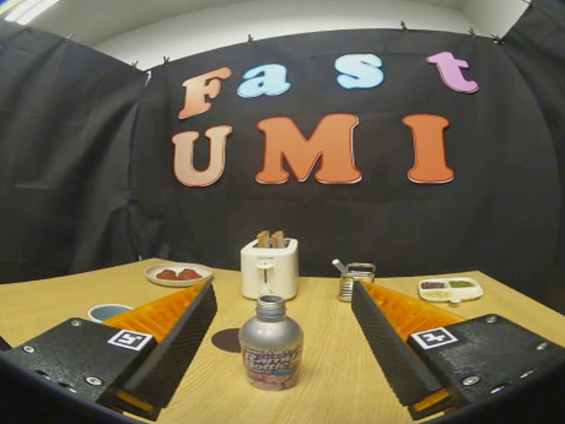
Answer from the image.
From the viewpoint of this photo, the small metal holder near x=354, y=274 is 22.9 in away.
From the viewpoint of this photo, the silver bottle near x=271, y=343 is 10.0 in away.
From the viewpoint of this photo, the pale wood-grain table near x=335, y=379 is 11.7 in away.
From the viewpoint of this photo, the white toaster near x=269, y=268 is 23.8 in away.
